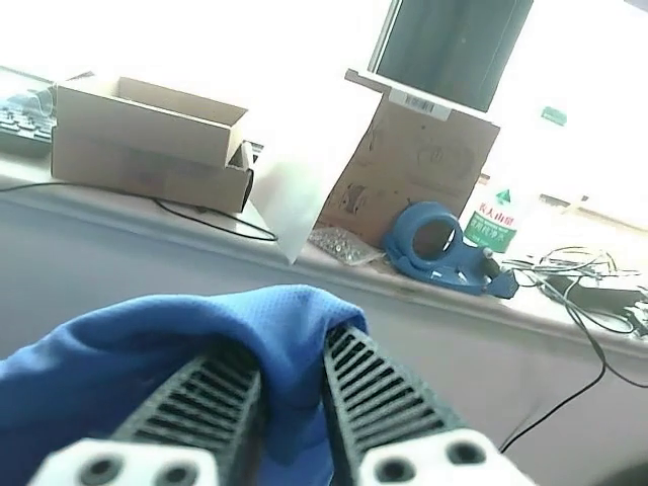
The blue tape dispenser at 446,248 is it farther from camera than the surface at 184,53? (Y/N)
N
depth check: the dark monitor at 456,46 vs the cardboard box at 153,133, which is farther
the dark monitor
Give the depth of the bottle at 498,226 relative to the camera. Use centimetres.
63.6 centimetres
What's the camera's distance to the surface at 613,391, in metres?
0.652 metres
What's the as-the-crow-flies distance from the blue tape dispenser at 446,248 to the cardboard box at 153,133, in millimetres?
397 millimetres
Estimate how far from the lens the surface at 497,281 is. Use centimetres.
59.0 centimetres
